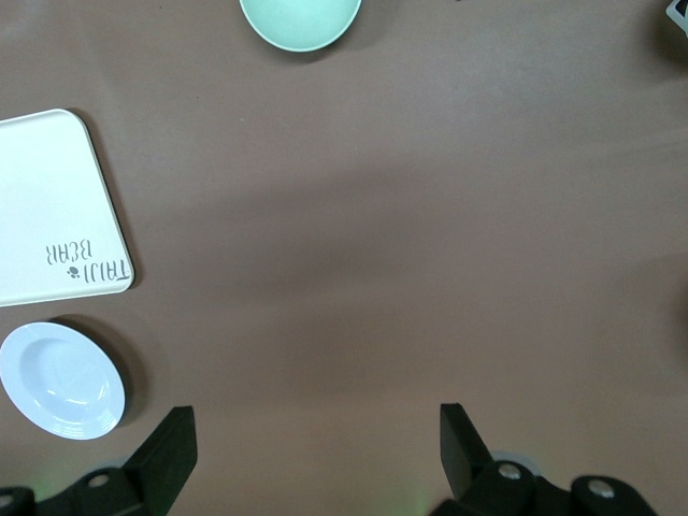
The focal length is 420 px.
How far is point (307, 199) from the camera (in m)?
0.544
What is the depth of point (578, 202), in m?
0.493
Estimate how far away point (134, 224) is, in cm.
59.6
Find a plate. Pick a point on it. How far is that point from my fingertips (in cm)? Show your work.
Where the fingertips would meet: pixel (319, 411), depth ≈ 16.4 cm
Plate: pixel (60, 381), depth ≈ 69.2 cm
Ahead = object depth - fingertip depth = 69.2 - 16.4 = 52.8 cm
Right of the fingertips ≈ -47.0 cm
Down from the fingertips ≈ 14.4 cm
Total distance = √(ahead² + right² + down²) = √(52.8² + (-47.0)² + 14.4²) = 72.1 cm
